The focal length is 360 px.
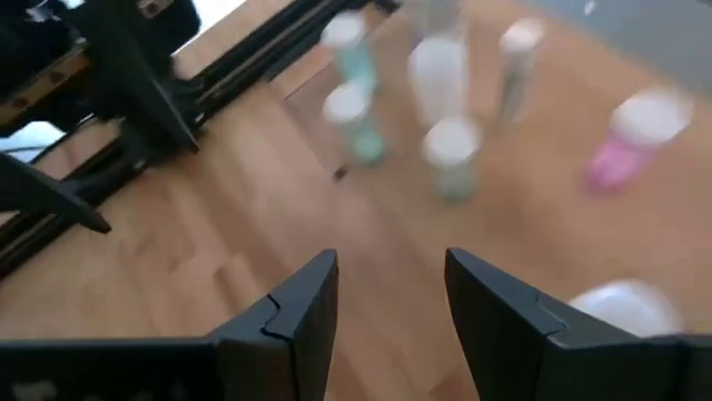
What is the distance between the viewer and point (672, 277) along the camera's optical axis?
193mm

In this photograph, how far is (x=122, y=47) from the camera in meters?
0.187

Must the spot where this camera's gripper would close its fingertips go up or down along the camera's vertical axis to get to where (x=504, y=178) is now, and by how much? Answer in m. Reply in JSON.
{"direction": "up", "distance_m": 0.033}

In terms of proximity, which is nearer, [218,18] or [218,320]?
[218,320]

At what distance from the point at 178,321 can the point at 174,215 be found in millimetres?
145

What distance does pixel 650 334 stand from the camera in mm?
135

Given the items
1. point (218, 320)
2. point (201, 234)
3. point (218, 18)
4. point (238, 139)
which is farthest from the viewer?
point (218, 18)

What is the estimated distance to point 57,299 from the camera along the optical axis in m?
0.486

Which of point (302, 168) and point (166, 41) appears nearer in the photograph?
point (166, 41)

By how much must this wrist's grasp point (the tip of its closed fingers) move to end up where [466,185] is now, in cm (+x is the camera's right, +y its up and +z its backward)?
(5.3, 2.8, -11.3)

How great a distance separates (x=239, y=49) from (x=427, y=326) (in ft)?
1.619

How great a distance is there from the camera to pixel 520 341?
0.218 feet

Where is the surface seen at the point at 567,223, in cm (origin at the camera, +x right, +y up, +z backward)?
(12.4, -1.3, -21.7)

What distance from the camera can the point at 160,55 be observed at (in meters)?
0.212

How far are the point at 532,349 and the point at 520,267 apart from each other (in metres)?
0.166

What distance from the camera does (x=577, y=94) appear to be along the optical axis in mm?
247

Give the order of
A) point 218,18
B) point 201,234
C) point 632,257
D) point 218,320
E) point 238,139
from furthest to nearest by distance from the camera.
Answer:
point 218,18 → point 238,139 → point 201,234 → point 218,320 → point 632,257

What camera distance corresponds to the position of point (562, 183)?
0.746 ft

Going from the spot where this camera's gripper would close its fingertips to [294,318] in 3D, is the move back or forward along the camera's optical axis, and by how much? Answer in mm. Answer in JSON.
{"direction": "back", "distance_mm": 45}

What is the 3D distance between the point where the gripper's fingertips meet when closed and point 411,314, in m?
0.273

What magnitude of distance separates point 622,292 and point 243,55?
22.70 inches

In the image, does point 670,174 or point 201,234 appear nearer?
point 670,174

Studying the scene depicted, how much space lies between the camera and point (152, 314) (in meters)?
0.438

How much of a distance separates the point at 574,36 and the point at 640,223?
148 mm

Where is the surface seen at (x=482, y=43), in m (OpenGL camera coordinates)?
(0.095, 0.125, -0.284)

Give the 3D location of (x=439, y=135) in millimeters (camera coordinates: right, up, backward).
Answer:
(41, 35, -192)

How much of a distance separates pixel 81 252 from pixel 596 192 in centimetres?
62.4
